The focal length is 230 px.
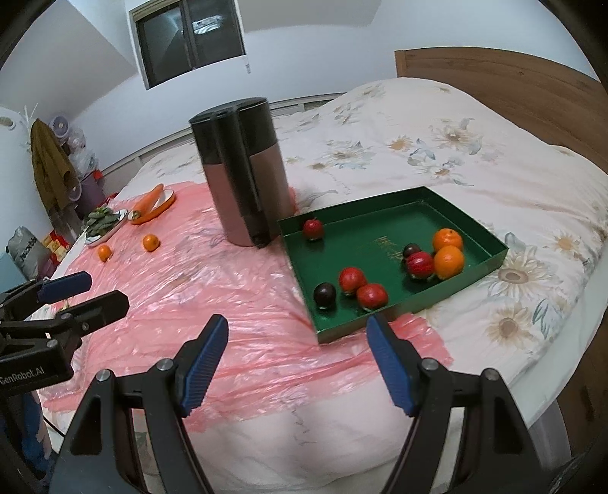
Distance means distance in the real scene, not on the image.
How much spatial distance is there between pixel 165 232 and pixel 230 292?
28.9cm

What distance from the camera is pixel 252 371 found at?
20.0cm

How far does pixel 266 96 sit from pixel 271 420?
7.011 feet

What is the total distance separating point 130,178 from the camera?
1.809 m

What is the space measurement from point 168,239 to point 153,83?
2.005 m

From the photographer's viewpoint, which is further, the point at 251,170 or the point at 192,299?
the point at 192,299

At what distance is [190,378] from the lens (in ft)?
0.221

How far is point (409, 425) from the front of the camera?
134 millimetres

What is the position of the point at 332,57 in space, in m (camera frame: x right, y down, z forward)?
(0.304, -1.707, 1.474)

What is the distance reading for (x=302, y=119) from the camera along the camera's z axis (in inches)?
44.90

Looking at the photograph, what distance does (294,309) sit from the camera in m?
0.260

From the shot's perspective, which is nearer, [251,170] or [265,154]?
[251,170]

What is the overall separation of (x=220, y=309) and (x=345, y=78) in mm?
2187

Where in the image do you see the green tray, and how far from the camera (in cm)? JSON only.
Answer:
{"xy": [405, 304], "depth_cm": 21.6}

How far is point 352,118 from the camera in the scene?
83.0cm

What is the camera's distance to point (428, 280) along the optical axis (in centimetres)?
26.2

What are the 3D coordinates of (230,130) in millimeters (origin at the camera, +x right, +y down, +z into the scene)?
(-77, -142, 231)

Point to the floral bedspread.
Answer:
[494,171]

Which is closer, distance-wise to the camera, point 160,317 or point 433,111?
point 160,317
